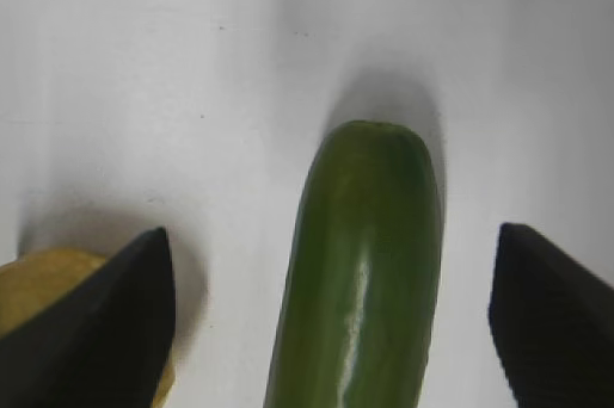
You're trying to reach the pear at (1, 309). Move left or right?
left
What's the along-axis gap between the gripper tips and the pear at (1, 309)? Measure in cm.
3.9 centimetres
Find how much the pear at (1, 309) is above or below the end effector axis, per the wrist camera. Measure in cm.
4.1 centimetres down
